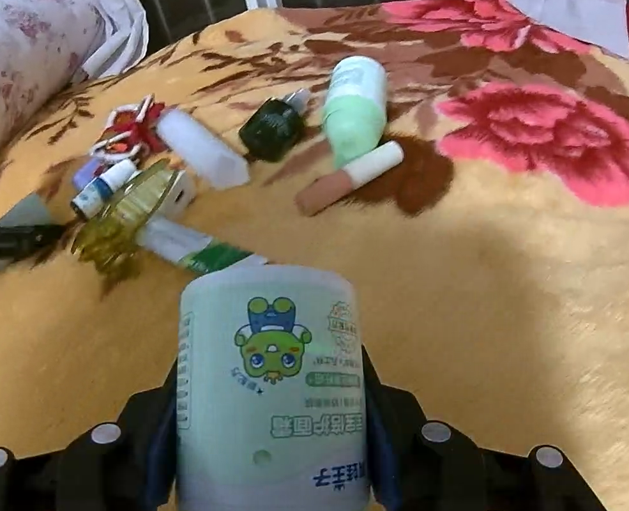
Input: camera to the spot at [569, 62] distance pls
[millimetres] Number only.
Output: 353
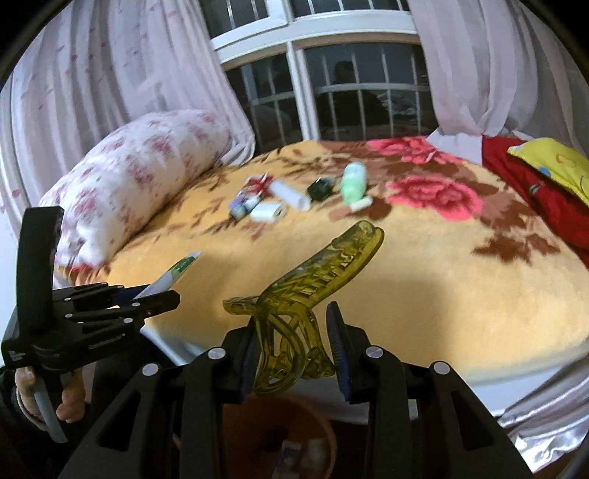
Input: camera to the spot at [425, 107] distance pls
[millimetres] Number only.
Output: 596
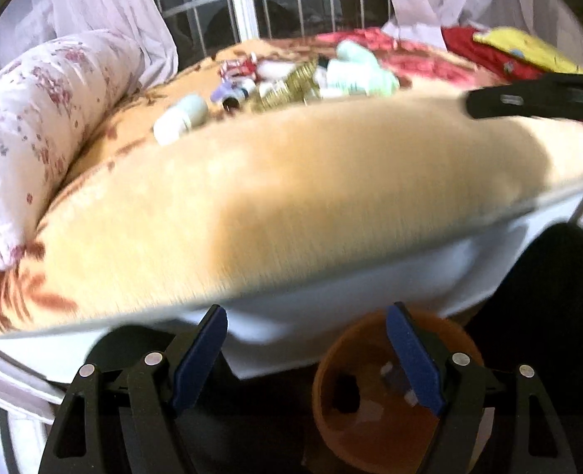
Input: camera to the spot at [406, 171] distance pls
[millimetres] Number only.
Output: 149
